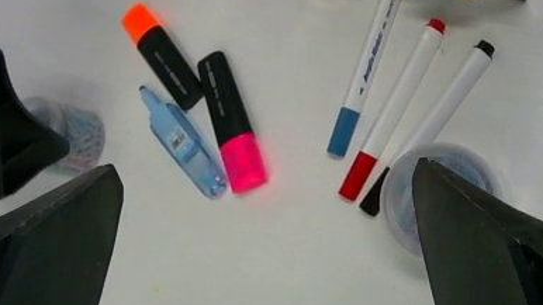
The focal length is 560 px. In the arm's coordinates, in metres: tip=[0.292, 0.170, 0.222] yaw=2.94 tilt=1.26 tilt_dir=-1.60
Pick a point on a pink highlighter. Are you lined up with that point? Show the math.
Pink highlighter: at (241, 153)
Spot straight below the gripper: (446, 238)
Offset right in the image ≈ -0.124 m
Offset up in the image ≈ 0.061 m
Image right, in the arm's axes = (cos(yaw), sin(yaw)) = (cos(2.94), sin(2.94)) = (-0.980, 0.200)
Image up, in the arm's axes = (-sin(yaw), cos(yaw)) = (-0.200, -0.980)
Move = offset right × image right + offset up × image up = -0.124 × (-0.980, 0.200) + 0.061 × (-0.200, -0.980) = (0.109, -0.085) m
Target = tip + move = (0.292, 0.170) + (0.109, -0.085) = (0.401, 0.085) m
Length of the move = √(0.109² + (-0.085)²) = 0.138 m
Lined up (within 0.02 m)? 0.138 ≥ 0.02, so no
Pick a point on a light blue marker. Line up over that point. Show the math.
Light blue marker: at (349, 113)
Spot straight below the gripper: (446, 238)
Offset right in the image ≈ -0.049 m
Offset up in the image ≈ 0.079 m
Image right, in the arm's axes = (cos(yaw), sin(yaw)) = (cos(2.94), sin(2.94)) = (-0.980, 0.200)
Image up, in the arm's axes = (-sin(yaw), cos(yaw)) = (-0.200, -0.980)
Move = offset right × image right + offset up × image up = -0.049 × (-0.980, 0.200) + 0.079 × (-0.200, -0.980) = (0.032, -0.087) m
Target = tip + move = (0.292, 0.170) + (0.032, -0.087) = (0.324, 0.083) m
Length of the move = √(0.032² + (-0.087)²) = 0.093 m
Lined up before the move (within 0.02 m)? 0.093 ≥ 0.02, so no
